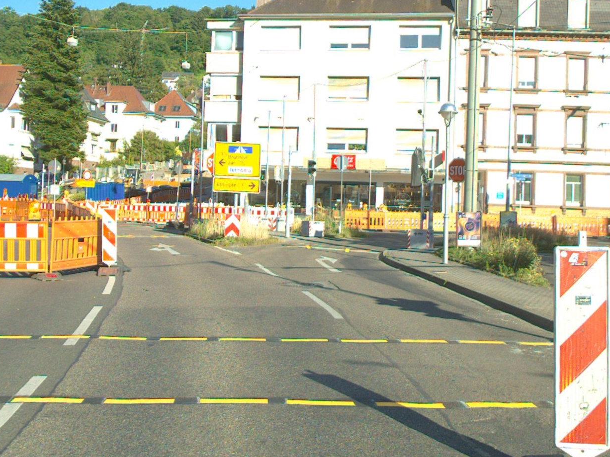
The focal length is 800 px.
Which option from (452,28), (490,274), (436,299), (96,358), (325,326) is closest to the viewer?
(96,358)

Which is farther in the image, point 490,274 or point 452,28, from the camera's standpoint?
point 452,28

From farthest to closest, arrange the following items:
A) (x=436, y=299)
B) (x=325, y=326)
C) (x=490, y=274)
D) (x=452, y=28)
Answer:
(x=452, y=28) → (x=490, y=274) → (x=436, y=299) → (x=325, y=326)

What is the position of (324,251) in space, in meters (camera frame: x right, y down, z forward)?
(0.59, 0.66, 24.26)

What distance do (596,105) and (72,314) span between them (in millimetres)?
43866

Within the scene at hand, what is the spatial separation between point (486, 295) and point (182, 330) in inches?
231

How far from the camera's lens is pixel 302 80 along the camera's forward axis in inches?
1931

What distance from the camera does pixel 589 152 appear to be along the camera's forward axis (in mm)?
48431

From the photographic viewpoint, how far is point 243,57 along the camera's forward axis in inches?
1965

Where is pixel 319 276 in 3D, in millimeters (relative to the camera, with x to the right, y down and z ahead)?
(292, 932, 16477)

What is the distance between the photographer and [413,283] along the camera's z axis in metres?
15.6

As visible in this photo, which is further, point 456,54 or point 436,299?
point 456,54

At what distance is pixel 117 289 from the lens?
1342cm

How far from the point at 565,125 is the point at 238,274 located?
120 feet

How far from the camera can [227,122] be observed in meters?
50.4

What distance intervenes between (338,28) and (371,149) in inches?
290

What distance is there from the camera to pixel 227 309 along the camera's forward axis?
10975 millimetres

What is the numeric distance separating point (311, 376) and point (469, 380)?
4.48 ft

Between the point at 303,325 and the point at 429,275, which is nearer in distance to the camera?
the point at 303,325

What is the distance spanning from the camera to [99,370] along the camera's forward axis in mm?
7148

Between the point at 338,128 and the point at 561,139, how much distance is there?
13.2 m

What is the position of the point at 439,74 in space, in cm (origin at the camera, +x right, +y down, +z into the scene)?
(802, -879, 4805)

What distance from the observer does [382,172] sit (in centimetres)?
4719
